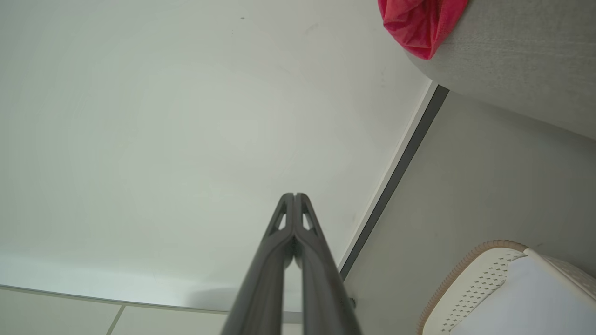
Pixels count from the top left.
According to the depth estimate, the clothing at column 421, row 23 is 9.4in from the camera.
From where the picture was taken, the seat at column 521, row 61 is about 7.1in away.
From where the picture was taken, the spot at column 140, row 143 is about 26.2in away.
